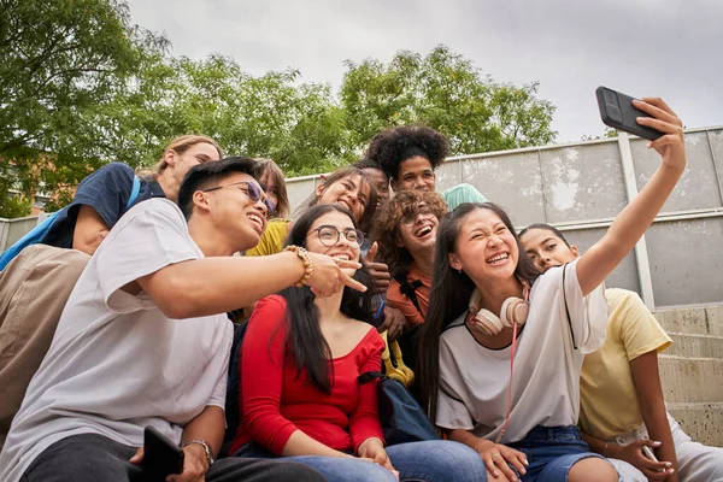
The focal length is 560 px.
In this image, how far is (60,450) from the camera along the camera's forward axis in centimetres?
166

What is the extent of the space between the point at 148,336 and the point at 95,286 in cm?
25

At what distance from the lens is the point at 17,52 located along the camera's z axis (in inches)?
481

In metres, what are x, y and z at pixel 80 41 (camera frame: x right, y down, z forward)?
(-6.40, -4.54, 12.71)

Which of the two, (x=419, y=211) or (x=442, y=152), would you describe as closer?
(x=419, y=211)

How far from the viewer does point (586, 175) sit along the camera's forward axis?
29.8 feet

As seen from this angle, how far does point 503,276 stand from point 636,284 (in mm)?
6169

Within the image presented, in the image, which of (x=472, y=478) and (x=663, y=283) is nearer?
(x=472, y=478)

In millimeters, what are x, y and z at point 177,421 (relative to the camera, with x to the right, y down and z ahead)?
(-703, 689, 2139)

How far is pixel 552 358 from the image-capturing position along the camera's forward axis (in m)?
2.72

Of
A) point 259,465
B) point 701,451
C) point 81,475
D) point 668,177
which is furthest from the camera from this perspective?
point 701,451

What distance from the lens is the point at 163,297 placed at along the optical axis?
66.9 inches

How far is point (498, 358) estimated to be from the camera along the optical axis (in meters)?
2.91

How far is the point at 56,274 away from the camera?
2117 millimetres

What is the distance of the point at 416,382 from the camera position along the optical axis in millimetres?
3115

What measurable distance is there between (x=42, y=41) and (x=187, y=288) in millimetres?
13359

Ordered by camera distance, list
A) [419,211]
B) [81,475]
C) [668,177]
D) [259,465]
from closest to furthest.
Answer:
[81,475] → [259,465] → [668,177] → [419,211]

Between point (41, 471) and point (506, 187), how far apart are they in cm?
871

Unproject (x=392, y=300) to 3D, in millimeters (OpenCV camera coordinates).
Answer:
(201, 391, 3664)

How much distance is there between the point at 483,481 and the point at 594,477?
49cm

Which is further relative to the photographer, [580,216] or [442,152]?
[580,216]

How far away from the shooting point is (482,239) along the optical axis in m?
3.03

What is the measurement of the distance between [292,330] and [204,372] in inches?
21.2
